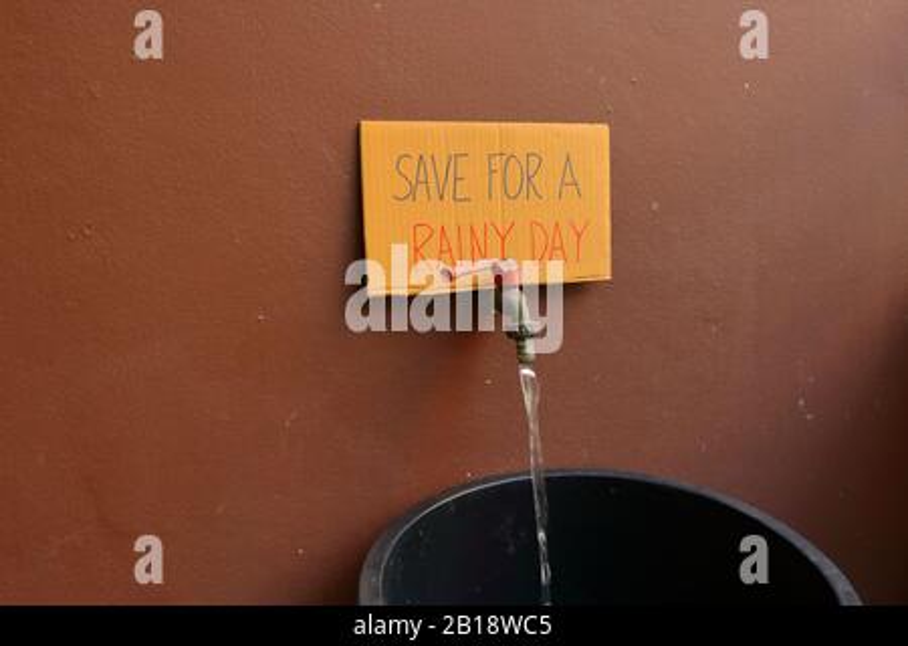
Question: Camera distance of the surface at (x=220, y=134) (metres)? Leave out the unit.
Answer: 1.23

Question: distance camera the faucet spout
(in metres) Leave out the unit.
Answer: 1.25

Question: Using depth, how far is the black bucket seen at (x=594, y=548) from the faucet spout seen at (x=507, y=301) (metres)? Leave out the unit.
Answer: 0.27

Question: I'd like to know the distance between the surface at (x=727, y=257) and the orange cardboard sign seen at (x=485, y=196). (in metres) Leave out the unit.
Answer: 0.28

Question: Given 3 m, is the black bucket nearer the camera than that?
Answer: Yes.

